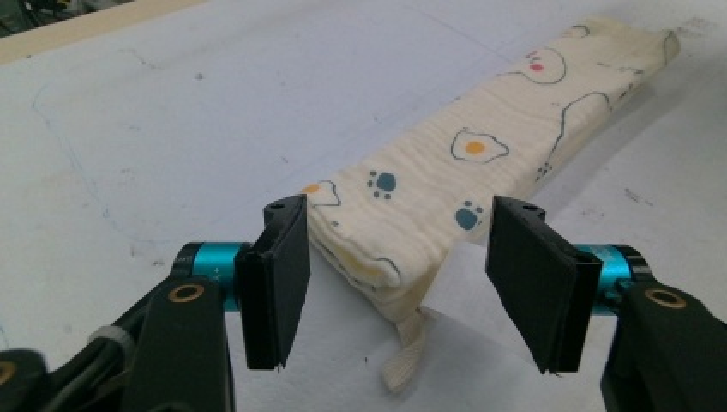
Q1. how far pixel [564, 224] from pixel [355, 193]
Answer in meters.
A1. Straight line: 0.116m.

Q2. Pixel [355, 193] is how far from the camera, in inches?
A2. Approximately 7.0in.

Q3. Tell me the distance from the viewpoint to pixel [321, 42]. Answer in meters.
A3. I'd estimate 0.291m.

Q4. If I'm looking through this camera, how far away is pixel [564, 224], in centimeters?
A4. It's about 20.0cm away.

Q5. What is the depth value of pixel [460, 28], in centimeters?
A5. Close to 31.6cm.

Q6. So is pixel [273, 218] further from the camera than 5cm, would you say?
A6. Yes.

